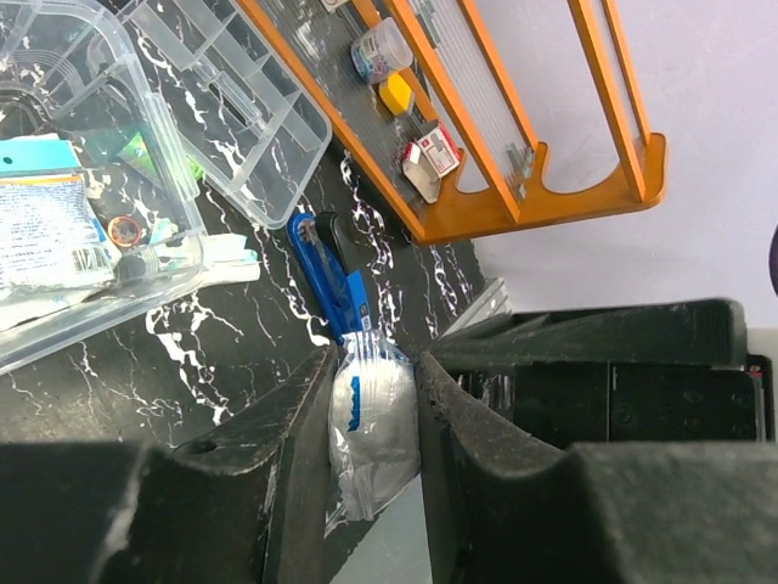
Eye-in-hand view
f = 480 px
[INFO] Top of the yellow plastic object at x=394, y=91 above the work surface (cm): 2.5
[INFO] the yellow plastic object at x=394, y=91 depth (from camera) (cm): 61.5
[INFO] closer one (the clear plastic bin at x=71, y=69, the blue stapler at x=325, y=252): clear plastic bin
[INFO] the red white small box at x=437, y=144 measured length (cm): 7.3
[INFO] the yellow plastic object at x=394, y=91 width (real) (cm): 5.1
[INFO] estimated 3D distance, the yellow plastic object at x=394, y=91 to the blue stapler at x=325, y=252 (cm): 26.4
